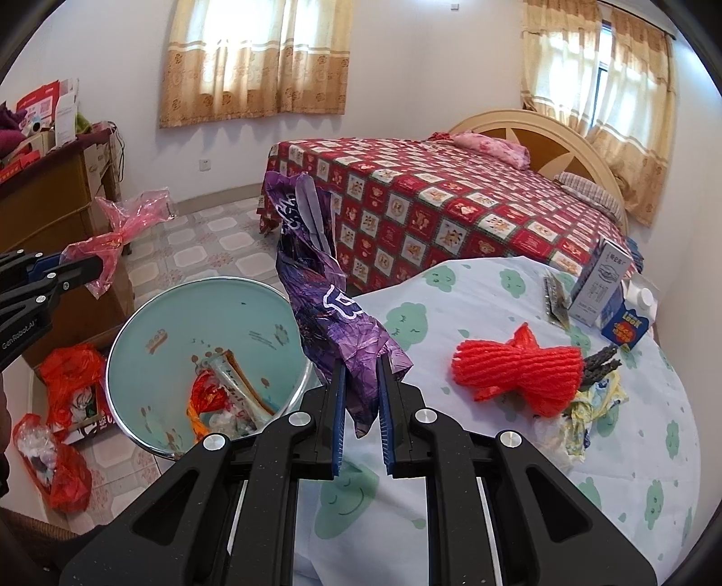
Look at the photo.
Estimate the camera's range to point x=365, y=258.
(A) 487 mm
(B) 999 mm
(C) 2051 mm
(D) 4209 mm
B
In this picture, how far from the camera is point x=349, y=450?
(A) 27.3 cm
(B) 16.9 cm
B
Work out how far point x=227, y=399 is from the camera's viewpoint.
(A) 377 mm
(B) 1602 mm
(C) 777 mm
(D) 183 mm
A
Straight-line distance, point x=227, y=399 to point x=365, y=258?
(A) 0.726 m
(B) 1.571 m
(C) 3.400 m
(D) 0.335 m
A
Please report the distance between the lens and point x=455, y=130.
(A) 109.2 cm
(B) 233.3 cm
B
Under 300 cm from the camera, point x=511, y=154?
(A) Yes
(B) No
A
